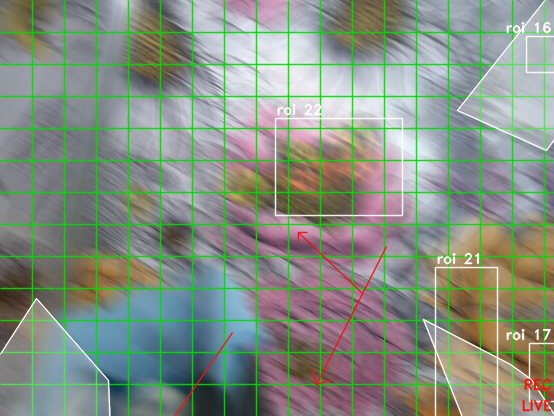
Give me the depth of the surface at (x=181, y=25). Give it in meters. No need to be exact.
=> About 0.38 m
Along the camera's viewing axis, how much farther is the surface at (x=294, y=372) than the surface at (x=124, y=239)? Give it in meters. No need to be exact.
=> About 0.10 m
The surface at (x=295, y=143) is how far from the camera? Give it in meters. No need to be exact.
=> About 0.45 m
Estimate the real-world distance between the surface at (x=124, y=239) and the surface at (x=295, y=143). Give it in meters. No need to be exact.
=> About 0.35 m
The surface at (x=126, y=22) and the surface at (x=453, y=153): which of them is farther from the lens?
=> The surface at (x=453, y=153)
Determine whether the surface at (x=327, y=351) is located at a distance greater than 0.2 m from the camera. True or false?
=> True
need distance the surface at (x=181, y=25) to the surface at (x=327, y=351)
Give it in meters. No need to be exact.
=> About 0.59 m
